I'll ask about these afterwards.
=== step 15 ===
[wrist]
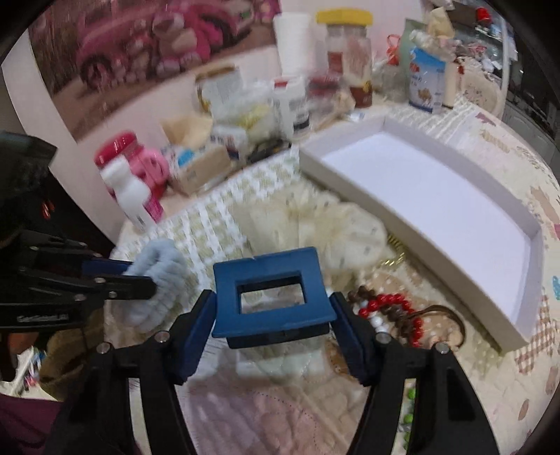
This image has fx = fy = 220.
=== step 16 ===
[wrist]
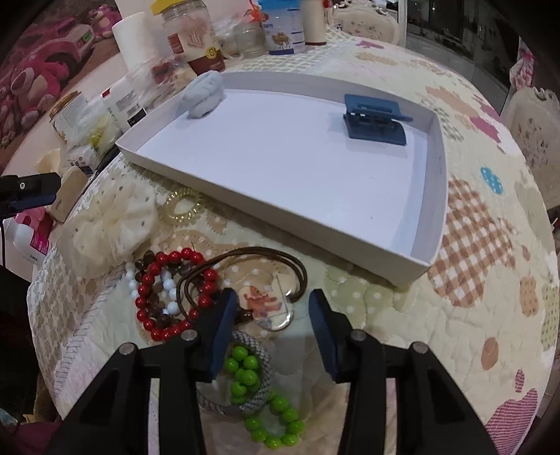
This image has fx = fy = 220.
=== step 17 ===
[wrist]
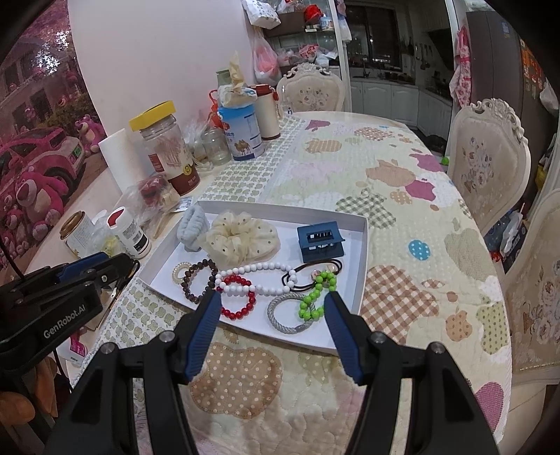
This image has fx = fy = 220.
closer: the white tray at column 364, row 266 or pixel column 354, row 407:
pixel column 354, row 407
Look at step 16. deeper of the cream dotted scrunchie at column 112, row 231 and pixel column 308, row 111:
pixel column 308, row 111
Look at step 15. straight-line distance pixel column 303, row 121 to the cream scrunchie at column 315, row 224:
22.4 centimeters
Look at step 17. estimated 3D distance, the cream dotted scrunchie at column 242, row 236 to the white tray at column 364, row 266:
18.6 centimeters
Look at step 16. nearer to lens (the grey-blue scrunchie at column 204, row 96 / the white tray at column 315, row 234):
the white tray
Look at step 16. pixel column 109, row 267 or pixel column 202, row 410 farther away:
pixel column 109, row 267
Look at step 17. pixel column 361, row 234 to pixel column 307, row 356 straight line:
20.7 centimeters
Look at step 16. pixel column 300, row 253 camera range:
14.0 centimeters
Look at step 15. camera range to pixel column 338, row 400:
12.0 centimeters
